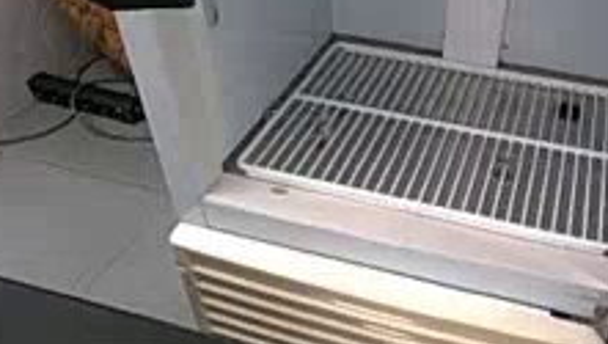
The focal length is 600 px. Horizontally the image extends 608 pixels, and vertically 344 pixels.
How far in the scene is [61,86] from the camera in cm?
146.1

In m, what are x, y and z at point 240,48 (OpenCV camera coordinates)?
(-0.070, -0.145, 0.731)

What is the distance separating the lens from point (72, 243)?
114.0 centimetres

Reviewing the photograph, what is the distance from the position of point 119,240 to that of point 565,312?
2.628 feet

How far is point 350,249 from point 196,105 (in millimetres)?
228

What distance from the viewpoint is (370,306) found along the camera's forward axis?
66.4 cm

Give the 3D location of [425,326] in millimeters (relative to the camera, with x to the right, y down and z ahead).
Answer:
(134, 171, 646)

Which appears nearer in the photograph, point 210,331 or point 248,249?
point 248,249

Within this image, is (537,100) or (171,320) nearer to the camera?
(537,100)

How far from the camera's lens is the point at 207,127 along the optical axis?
0.705 metres

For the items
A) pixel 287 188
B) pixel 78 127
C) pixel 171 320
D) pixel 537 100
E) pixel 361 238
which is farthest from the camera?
pixel 78 127

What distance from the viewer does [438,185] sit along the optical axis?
69.8 centimetres

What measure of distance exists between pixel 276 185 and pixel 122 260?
474 mm

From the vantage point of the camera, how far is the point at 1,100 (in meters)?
1.416

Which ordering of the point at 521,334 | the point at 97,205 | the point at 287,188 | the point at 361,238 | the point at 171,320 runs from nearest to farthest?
the point at 521,334 → the point at 361,238 → the point at 287,188 → the point at 171,320 → the point at 97,205

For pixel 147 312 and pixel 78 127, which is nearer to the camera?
pixel 147 312

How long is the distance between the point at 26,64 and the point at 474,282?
3.924 ft

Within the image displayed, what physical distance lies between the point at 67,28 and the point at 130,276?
0.751 meters

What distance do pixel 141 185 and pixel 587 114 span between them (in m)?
0.849

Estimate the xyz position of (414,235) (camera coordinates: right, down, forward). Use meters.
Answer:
(0.120, 0.069, 0.642)

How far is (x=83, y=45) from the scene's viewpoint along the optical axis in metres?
1.599

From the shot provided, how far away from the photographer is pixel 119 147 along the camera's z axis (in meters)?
1.352

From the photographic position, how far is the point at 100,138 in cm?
138.1
